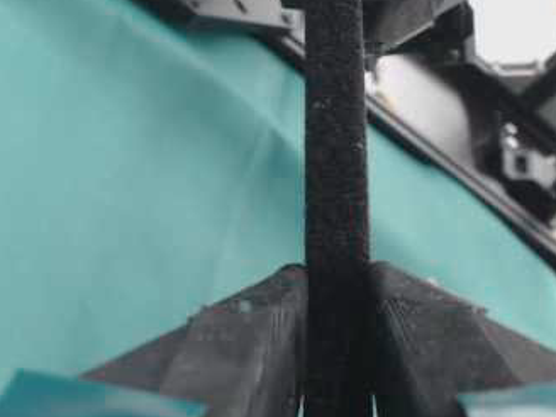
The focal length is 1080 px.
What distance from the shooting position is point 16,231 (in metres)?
0.434

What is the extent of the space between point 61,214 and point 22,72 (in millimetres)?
79

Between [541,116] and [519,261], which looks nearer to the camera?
[519,261]

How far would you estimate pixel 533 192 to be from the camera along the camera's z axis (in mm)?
800

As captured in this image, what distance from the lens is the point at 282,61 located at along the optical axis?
65.2cm

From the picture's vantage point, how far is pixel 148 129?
0.532m

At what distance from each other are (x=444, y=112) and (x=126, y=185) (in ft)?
1.186

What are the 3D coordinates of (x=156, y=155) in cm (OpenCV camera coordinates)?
(-5.9, -2.6, 52.5)

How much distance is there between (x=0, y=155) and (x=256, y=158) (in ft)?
0.528

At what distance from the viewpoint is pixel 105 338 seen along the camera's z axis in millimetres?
430

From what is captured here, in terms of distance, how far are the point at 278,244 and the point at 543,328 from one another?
0.223m

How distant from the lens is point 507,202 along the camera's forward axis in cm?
75.3

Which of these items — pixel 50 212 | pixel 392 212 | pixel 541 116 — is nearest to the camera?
pixel 50 212

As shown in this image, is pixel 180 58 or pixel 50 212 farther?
pixel 180 58

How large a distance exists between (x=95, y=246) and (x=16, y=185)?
0.136ft

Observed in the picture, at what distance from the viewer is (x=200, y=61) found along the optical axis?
1.919 ft

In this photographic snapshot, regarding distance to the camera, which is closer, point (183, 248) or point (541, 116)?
point (183, 248)

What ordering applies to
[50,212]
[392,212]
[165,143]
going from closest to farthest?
[50,212] → [165,143] → [392,212]

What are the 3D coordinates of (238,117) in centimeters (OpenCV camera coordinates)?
(-2.1, -4.9, 58.3)

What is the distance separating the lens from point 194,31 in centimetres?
60.2

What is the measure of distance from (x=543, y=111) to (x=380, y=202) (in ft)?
0.968

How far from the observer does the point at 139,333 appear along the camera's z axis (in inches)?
17.51

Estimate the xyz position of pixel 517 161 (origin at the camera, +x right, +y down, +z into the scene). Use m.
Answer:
(0.182, -0.035, 0.816)
